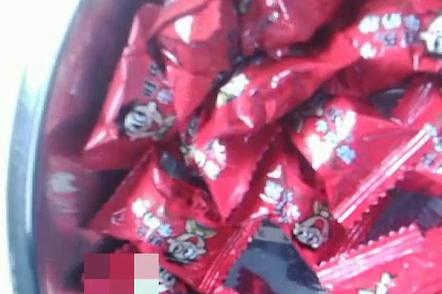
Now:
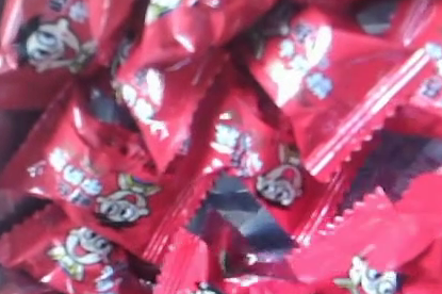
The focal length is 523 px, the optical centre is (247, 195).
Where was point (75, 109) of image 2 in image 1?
[154, 169]
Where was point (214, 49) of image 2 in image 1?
[268, 126]
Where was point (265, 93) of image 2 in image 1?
[304, 158]
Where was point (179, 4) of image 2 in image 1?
[242, 93]
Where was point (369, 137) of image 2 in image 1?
[383, 194]
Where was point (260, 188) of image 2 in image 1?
[296, 232]
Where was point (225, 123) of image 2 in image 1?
[272, 180]
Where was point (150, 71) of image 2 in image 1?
[216, 140]
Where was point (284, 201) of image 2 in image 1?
[314, 245]
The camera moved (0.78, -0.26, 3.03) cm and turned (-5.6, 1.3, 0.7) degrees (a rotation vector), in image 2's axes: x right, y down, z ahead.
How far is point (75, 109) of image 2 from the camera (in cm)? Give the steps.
In image 1: (154, 169)
Lens distortion: small
Corrected for the turn = (154, 169) rotated by (5.6, -1.3, -0.7) degrees = (140, 118)
Disparity in x = 140 - 75 = 65 px
Pixels from centre = 140 - 247 = -107 px
Depth = (focal length × move right - pixels from centre × move ahead) / disparity = (523 × 0.78 - (-107) × 3.03) / 65 = (407.94 - (-324.21)) / 65 = 732.15 / 65 = 11.3 cm
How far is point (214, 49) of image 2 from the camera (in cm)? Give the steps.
In image 1: (268, 126)
Lens distortion: small
Corrected for the turn = (268, 126) rotated by (5.6, -1.3, -0.7) degrees = (255, 73)
Disparity in x = 255 - 214 = 41 px
Pixels from centre = 255 - 247 = 8 px
Depth = (focal length × move right - pixels from centre × move ahead) / disparity = (523 × 0.78 - 8 × 3.03) / 41 = (407.94 - 24.24) / 41 = 383.7 / 41 = 9.4 cm
